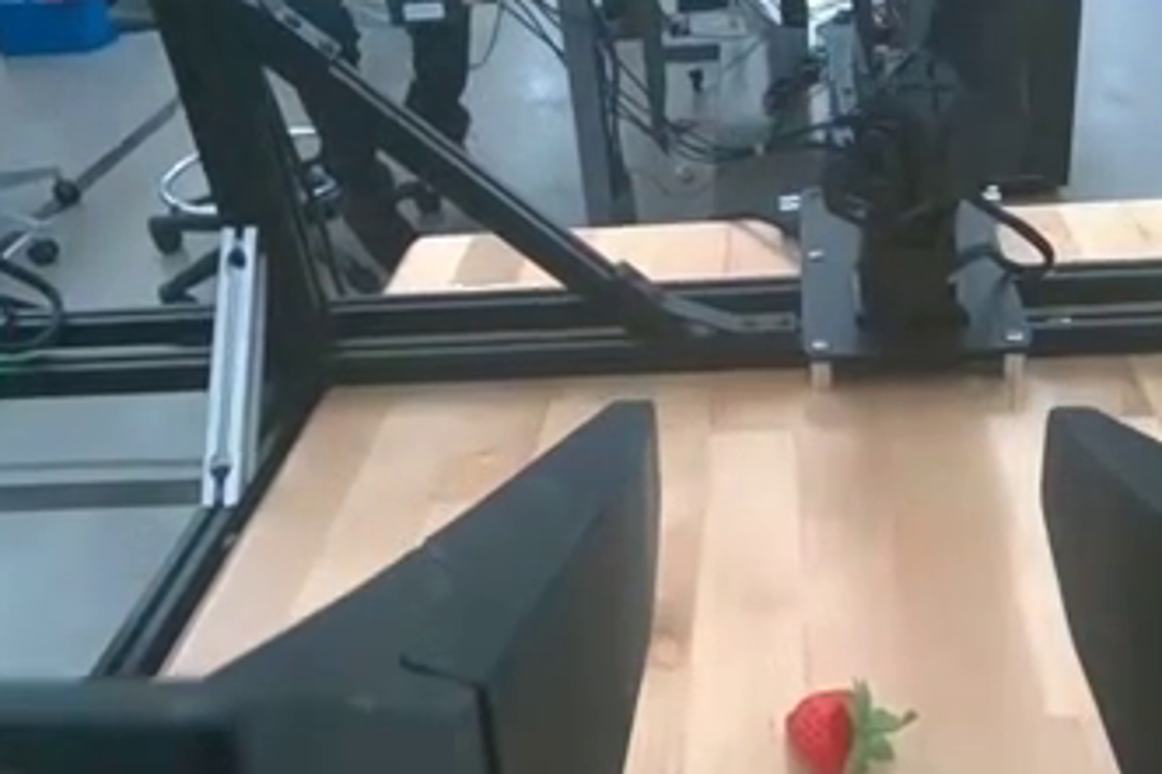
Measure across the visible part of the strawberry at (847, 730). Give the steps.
Actual size ≈ 3.6 cm
Opposite edges: (811, 695), (878, 761)
Apparent size = √((878 − 811)² + (761 − 695)²) = 94 px
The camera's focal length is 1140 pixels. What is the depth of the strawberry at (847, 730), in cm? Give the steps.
Depth = focal length × actual size ÷ apparent size = 1140 × 3.6 ÷ 94 = 43.7 cm
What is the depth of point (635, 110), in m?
2.92
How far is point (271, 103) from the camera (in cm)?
59.6
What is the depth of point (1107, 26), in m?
3.92
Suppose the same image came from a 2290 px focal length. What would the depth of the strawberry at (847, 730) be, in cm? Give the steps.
Depth = focal length × actual size ÷ apparent size = 2290 × 3.6 ÷ 94 = 87.7 cm
